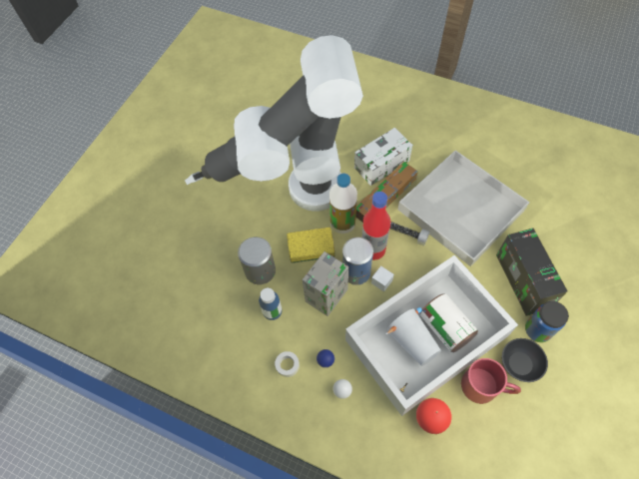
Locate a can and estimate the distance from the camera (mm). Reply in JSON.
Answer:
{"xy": [257, 260], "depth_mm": 1190}

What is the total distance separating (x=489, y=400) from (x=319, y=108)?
685mm

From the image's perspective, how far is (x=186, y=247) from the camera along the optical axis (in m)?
1.34

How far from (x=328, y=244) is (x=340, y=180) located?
18.2 centimetres

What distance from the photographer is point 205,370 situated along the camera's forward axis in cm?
119.1

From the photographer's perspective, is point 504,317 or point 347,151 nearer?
point 504,317

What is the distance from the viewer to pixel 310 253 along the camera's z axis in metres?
1.29

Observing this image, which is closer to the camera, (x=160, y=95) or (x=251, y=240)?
(x=251, y=240)

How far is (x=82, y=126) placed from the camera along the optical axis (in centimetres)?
256.5

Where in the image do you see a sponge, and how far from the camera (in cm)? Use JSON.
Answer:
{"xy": [310, 244], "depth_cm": 129.8}

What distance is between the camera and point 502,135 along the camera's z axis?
1.47 meters

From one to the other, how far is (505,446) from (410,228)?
0.53 meters

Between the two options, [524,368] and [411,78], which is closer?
[524,368]

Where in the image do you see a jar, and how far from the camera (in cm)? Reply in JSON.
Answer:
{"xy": [546, 321], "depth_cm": 111.0}

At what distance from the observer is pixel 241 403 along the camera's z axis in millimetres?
1155

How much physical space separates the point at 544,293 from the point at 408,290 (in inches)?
11.04

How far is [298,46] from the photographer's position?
64.99 inches

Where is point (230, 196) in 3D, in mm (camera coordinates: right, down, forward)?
(-230, -112, 1403)

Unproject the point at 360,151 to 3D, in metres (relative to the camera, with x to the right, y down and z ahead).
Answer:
(0.104, -0.223, 1.372)

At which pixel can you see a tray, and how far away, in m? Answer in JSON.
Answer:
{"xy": [462, 207], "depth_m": 1.364}

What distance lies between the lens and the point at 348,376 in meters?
1.18
